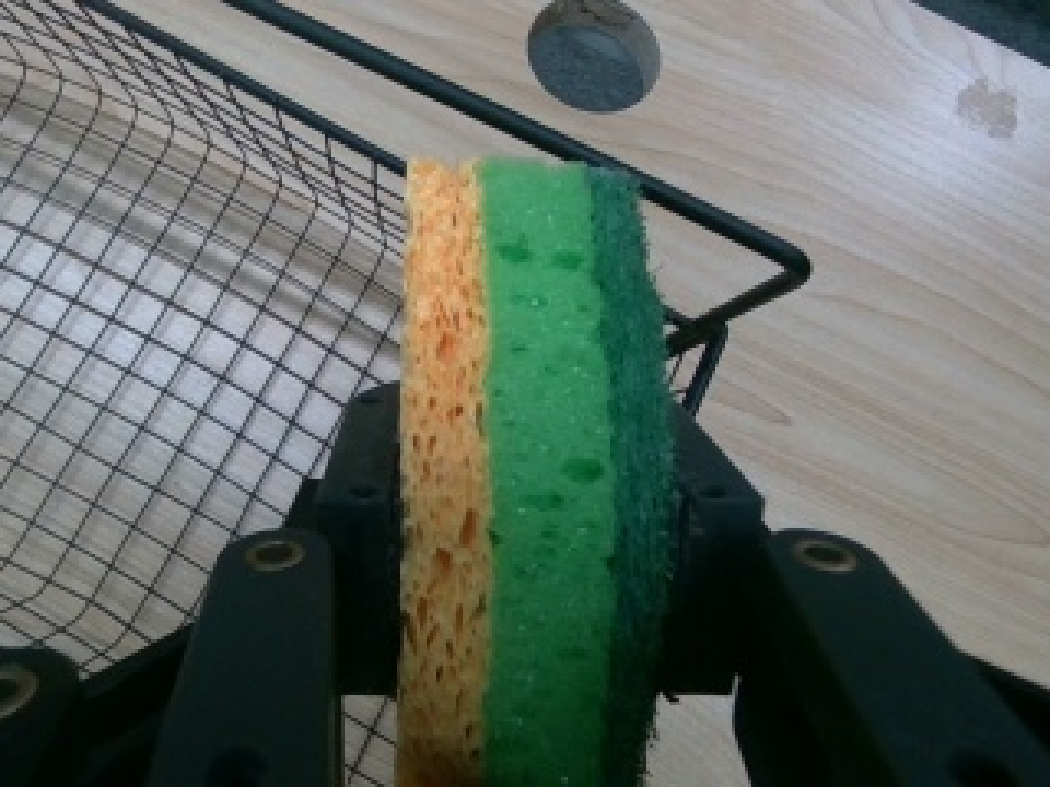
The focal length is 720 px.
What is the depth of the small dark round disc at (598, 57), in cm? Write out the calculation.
True size ≈ 4.9 cm
Edge pixels: (529, 57), (661, 57)
Apparent size = 661 - 529 = 132 px
Depth = focal length · true size / apparent size = 720 · 4.9 / 132 = 26.7 cm
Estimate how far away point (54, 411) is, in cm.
21.5
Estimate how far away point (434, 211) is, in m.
0.078
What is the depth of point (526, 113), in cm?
25.2
